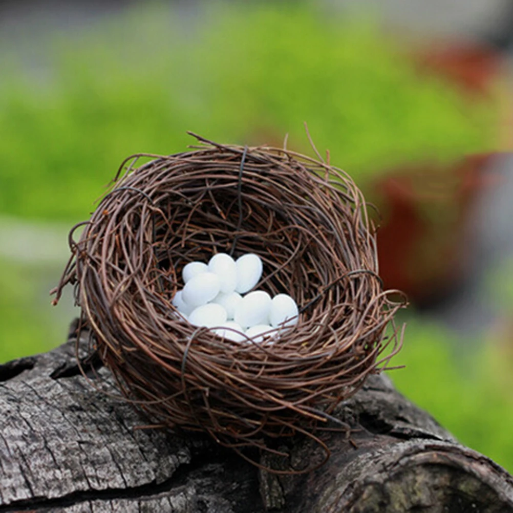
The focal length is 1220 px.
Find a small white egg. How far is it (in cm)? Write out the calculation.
Pixel: (248, 272)
Endpoints: (242, 293), (253, 253)
Span in the image = √((253 − 242)² + (293 − 253)²) = 41 px
Physical span ≈ 1.2 cm
Distance from the camera = focal length × physical span ÷ span in the image = 1220 × 1.2 ÷ 41 = 35.7 cm
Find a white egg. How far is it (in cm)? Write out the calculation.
Pixel: (224, 271)
Endpoints: (217, 253), (232, 291)
Span in the image = √((232 − 217)² + (291 − 253)²) = 41 px
Physical span ≈ 1.2 cm
Distance from the camera = focal length × physical span ÷ span in the image = 1220 × 1.2 ÷ 41 = 35.7 cm
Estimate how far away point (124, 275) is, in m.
0.306
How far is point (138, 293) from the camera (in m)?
0.309
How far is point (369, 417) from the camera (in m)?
0.335
